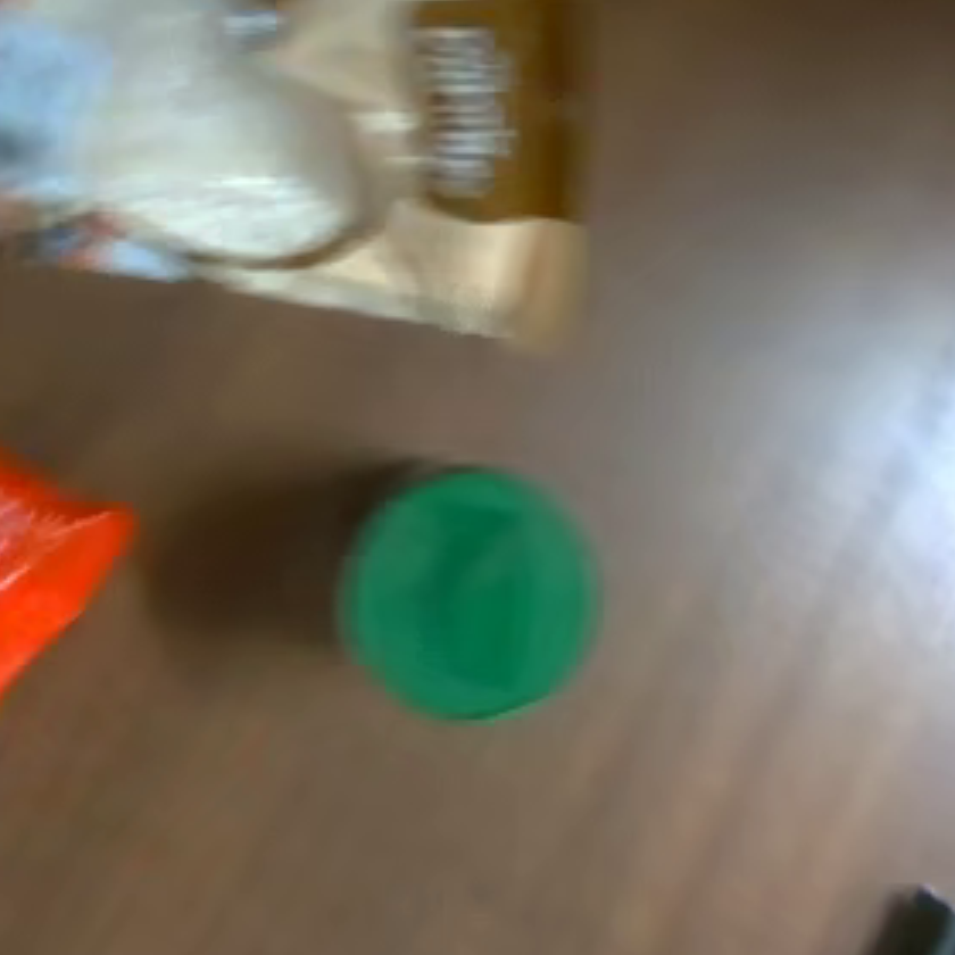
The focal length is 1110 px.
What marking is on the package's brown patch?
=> It has blurry white lettering on it.
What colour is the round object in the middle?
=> The round object is green.
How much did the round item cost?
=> Can't tell from the photo.
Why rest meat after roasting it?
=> Resting lets the juices settle back into the meat, so it stays moist when cut.
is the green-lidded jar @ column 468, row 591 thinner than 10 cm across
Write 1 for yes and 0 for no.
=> 1
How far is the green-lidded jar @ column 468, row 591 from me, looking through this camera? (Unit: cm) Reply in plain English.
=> Maybe 28.8 cm.
